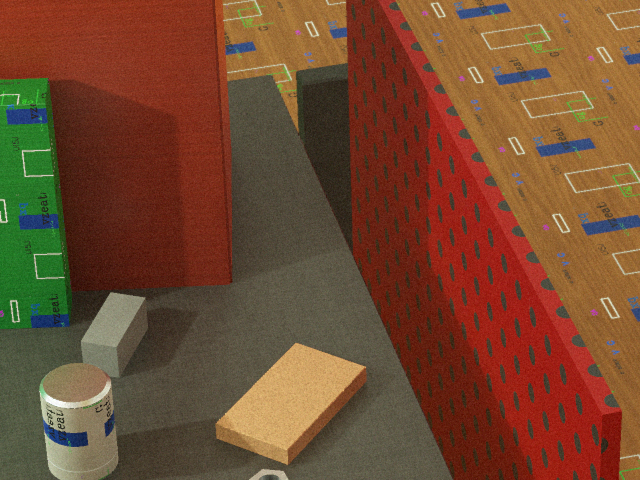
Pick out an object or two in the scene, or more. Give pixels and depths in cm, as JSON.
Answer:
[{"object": "can", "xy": [79, 422], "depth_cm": 263.4}, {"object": "block", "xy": [115, 333], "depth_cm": 282.9}]

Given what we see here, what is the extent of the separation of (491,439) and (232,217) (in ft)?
1.383

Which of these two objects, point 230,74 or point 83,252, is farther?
point 230,74

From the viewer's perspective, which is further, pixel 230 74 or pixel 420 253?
pixel 230 74

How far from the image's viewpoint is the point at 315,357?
2818 mm

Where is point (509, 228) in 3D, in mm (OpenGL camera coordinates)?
(202, 12, -2733)

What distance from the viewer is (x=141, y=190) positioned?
9.488 ft

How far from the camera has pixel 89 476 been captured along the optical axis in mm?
2676

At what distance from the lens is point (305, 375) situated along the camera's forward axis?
279.2 centimetres

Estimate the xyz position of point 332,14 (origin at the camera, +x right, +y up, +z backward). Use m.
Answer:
(0.025, 0.452, -5.145)

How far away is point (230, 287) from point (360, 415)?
0.282m

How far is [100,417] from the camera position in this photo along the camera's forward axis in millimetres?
2643

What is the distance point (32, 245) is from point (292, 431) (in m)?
0.375

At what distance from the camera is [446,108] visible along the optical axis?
293.3 cm

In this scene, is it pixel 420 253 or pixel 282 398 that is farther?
pixel 420 253

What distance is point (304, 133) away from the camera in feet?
13.198

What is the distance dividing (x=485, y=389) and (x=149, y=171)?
17.95 inches

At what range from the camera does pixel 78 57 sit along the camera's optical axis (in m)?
2.790
